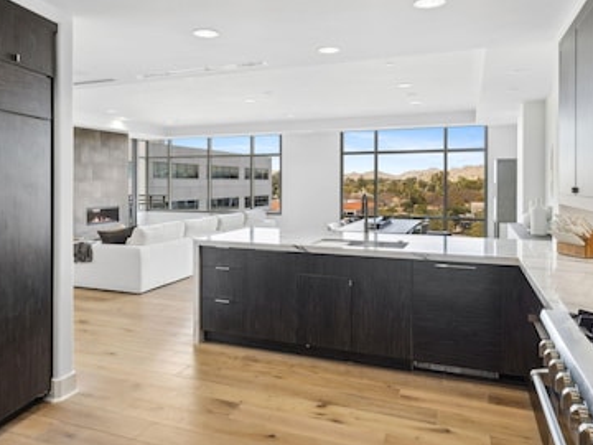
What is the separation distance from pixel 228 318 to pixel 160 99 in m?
4.13

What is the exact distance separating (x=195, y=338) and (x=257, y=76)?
9.60ft

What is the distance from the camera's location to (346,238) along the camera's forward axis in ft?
13.6

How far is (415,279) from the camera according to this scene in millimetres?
3427

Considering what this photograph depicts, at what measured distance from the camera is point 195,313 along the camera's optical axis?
405 cm

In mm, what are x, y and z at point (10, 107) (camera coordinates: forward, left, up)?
(2441, 1532, 615)

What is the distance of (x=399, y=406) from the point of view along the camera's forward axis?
119 inches

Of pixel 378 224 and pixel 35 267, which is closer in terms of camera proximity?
pixel 35 267

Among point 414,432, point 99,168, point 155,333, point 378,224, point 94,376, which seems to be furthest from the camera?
point 99,168

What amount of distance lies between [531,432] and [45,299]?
2849 millimetres

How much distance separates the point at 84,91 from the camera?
593 centimetres

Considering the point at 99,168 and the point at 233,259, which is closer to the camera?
the point at 233,259

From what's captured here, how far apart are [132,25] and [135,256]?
10.7 feet

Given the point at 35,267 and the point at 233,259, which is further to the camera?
the point at 233,259

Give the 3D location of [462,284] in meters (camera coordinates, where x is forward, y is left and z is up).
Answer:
(3.32, -1.12, -0.41)

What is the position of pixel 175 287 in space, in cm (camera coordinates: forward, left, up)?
(602, 153, -80)

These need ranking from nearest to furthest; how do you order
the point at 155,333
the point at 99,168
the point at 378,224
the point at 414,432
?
the point at 414,432
the point at 155,333
the point at 378,224
the point at 99,168

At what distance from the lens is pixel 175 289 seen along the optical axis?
594cm

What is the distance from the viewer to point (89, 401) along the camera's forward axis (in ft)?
9.78

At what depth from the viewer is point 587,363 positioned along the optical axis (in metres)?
1.27

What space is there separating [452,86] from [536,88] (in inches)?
44.8

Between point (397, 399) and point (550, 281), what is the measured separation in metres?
1.24

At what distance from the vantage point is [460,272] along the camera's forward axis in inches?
131
